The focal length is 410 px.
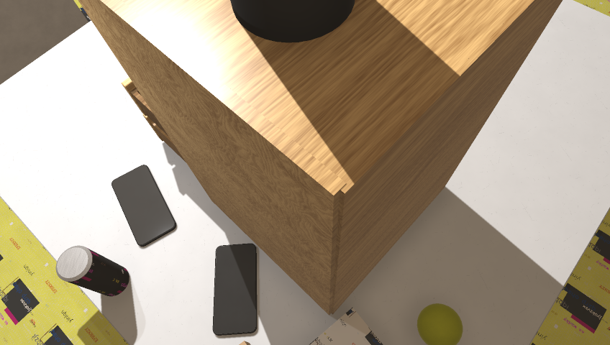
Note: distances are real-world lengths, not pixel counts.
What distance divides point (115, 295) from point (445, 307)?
54.1 cm

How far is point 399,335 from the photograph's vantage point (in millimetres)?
650

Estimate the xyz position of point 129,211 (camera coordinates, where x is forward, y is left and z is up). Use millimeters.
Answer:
(759, 328, -73)

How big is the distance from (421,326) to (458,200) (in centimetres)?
25.1

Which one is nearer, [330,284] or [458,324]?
[330,284]

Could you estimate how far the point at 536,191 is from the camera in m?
0.747

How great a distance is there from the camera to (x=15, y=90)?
2.997 ft

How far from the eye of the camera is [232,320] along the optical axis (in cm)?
66.4

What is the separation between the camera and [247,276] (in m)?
0.695

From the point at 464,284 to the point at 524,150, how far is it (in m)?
0.298

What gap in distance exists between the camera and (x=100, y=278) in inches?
24.51

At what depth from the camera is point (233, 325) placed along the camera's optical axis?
661mm

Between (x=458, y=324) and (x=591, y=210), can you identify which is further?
(x=591, y=210)

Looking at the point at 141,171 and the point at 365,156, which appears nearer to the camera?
the point at 365,156

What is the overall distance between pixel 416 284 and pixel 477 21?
0.510 meters

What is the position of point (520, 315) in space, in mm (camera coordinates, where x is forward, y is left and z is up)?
(654, -347, -231)

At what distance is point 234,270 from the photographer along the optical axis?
70.1 cm

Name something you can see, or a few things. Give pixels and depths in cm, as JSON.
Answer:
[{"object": "phone", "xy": [235, 290], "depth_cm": 68.6}, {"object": "ball", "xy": [439, 325], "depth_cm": 59.3}, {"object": "can", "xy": [92, 271], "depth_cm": 59.8}]
